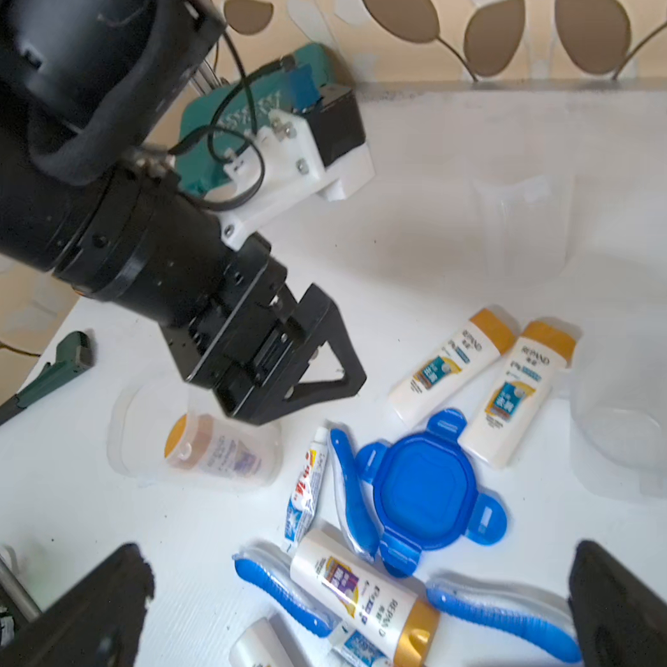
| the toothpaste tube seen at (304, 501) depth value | 0.394 meters |
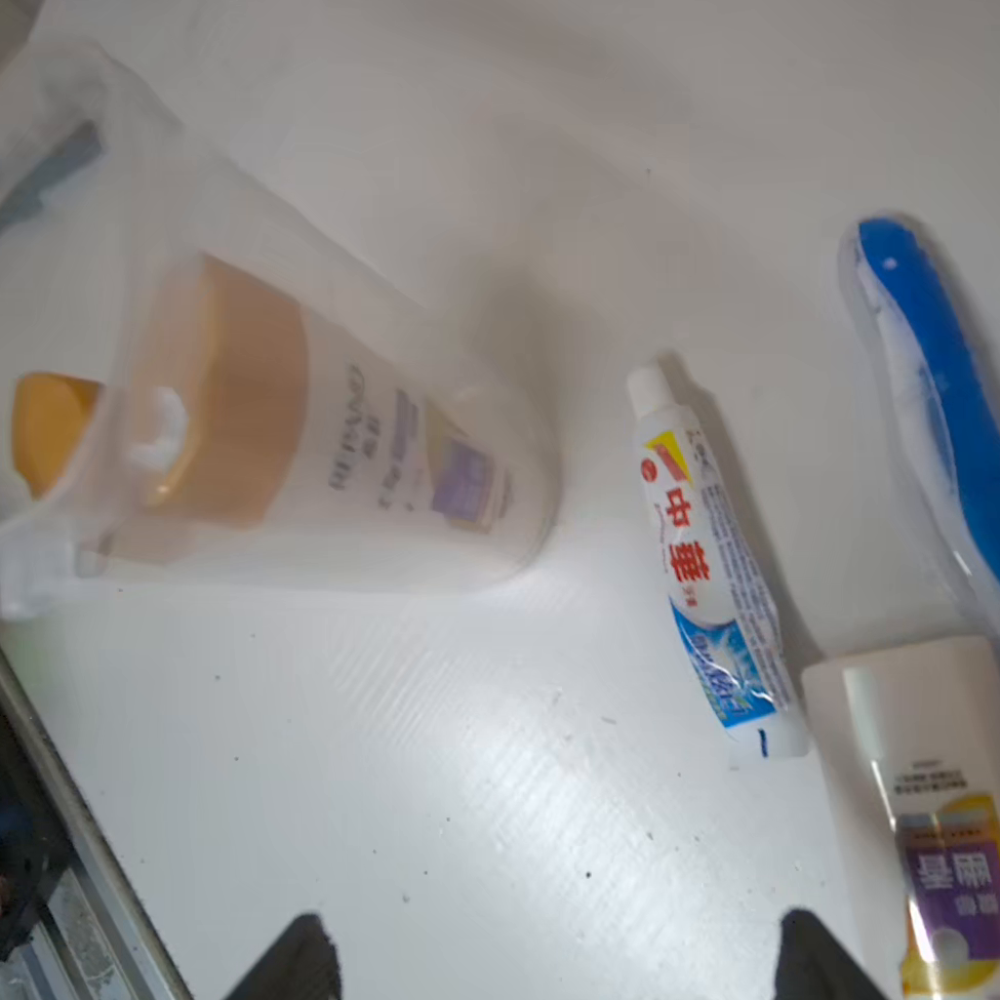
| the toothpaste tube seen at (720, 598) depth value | 0.180 meters |
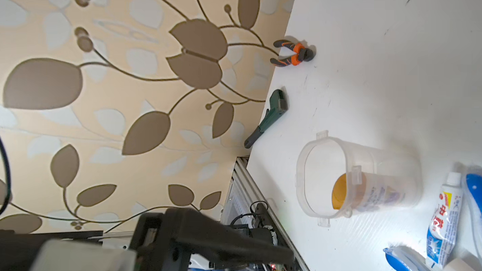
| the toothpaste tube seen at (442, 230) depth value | 0.248 meters |
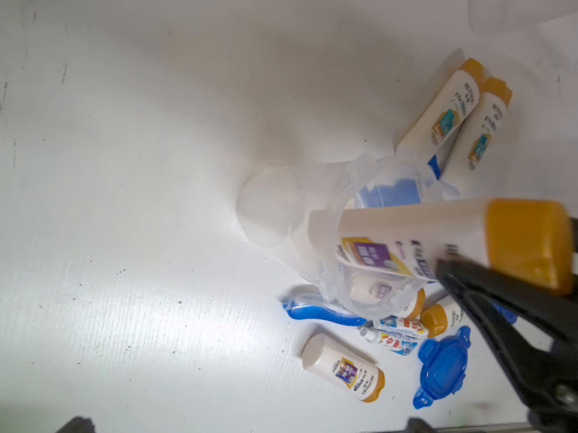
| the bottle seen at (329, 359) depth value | 0.323 meters |
